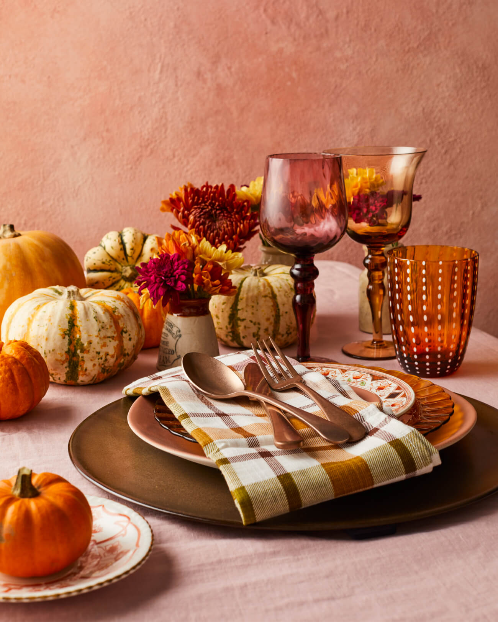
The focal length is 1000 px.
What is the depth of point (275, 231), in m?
0.94
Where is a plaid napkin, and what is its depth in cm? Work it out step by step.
Pixel: (292, 467)
Endpoints: (123, 390), (430, 470)
Apparent size = sqrt((430 - 123)^2 + (470 - 390)^2) = 317 px
Physical size: about 21.8 cm
Depth = focal length * physical size / apparent size = 1000 * 21.8 / 317 = 68.8 cm
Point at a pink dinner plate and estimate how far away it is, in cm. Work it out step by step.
Pixel: (195, 451)
Endpoints: (135, 431), (474, 424)
Apparent size = sqrt((474 - 135)^2 + (431 - 424)^2) = 339 px
Physical size: about 25.5 cm
Depth = focal length * physical size / apparent size = 1000 * 25.5 / 339 = 75.2 cm
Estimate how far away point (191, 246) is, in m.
0.96
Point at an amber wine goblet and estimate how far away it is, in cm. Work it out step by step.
Pixel: (378, 221)
Endpoints: (372, 358), (381, 147)
Apparent size = sqrt((381 - 372)^2 + (358 - 147)^2) = 211 px
Physical size: about 21.1 cm
Depth = focal length * physical size / apparent size = 1000 * 21.1 / 211 = 100.0 cm
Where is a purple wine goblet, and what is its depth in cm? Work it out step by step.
Pixel: (302, 222)
Endpoints: (302, 153), (302, 360)
Apparent size = 360 - 153 = 207 px
Physical size: about 19.3 cm
Depth = focal length * physical size / apparent size = 1000 * 19.3 / 207 = 93.2 cm
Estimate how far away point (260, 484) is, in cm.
66.1
